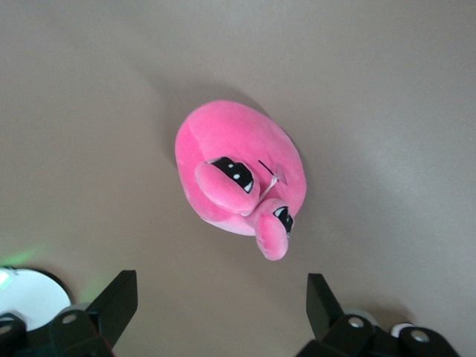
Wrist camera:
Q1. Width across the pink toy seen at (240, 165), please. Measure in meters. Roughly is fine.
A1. 0.18

